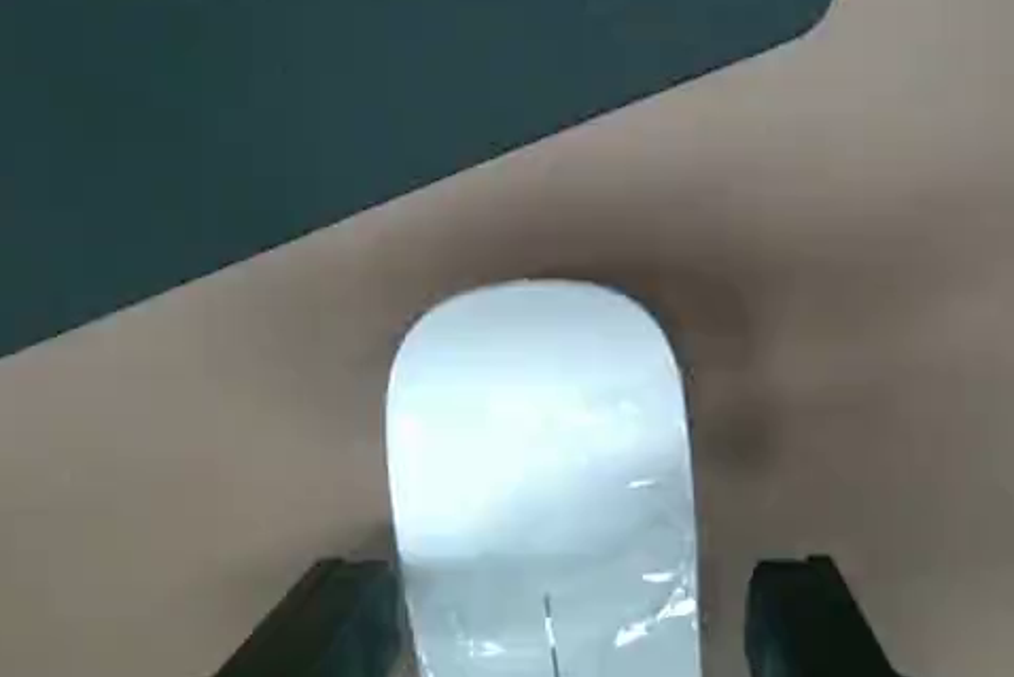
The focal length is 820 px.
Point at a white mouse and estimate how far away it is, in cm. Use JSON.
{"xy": [537, 455], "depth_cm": 15.0}
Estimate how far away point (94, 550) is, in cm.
18.6
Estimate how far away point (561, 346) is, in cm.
14.8
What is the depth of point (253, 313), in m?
0.17
